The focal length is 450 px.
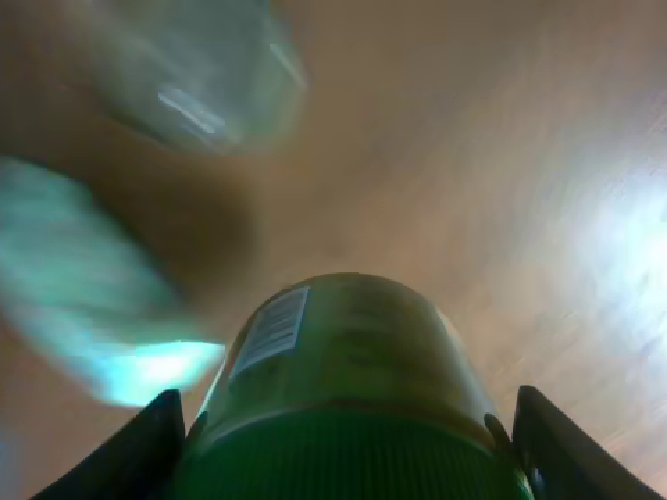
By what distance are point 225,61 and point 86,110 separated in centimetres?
8.0

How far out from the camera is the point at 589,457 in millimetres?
62

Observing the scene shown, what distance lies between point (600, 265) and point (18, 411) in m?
0.352

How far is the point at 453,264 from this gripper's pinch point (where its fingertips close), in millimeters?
156

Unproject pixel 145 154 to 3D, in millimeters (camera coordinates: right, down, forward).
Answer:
(-100, -51, 244)

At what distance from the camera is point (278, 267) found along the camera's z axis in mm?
248

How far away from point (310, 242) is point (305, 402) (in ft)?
0.584

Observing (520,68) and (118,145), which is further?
(118,145)

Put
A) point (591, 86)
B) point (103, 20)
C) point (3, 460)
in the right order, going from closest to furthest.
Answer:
point (591, 86), point (103, 20), point (3, 460)

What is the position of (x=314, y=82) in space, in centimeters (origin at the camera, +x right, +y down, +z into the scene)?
(-0.9, -8.4, 22.6)

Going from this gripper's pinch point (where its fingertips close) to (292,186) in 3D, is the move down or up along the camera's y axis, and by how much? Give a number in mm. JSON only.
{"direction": "up", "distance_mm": 68}

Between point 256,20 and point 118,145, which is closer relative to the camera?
point 256,20

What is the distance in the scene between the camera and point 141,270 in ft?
0.822

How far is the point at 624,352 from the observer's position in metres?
0.235

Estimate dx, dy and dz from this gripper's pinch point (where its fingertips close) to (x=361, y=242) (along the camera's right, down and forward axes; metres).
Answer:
(0.011, -0.039, 0.145)

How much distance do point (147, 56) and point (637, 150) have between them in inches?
9.86

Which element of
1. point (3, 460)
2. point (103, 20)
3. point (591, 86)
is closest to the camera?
point (591, 86)

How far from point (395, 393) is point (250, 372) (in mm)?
26

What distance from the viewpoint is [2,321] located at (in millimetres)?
275

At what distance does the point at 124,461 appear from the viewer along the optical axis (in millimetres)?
65

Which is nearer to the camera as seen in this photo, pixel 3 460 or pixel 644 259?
pixel 644 259

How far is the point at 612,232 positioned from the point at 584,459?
0.198 m

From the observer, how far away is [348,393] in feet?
0.222

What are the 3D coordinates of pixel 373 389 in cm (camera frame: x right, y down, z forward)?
(0.6, 2.1, 6.9)

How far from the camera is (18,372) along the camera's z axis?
0.281m

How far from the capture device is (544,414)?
0.242ft

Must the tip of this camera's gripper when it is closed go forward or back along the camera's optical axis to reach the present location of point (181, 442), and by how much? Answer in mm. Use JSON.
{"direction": "back", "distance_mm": 18}
